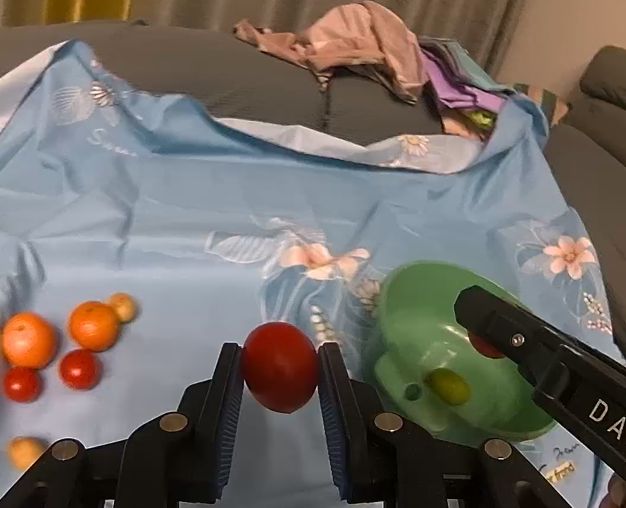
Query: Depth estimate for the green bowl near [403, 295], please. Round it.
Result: 0.35 m
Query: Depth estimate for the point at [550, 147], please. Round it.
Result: 0.77 m
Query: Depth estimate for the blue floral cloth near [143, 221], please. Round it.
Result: 0.38 m
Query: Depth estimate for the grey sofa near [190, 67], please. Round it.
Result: 0.53 m
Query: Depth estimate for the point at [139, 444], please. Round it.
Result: 0.06 m
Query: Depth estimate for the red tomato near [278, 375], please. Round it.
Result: 0.11 m
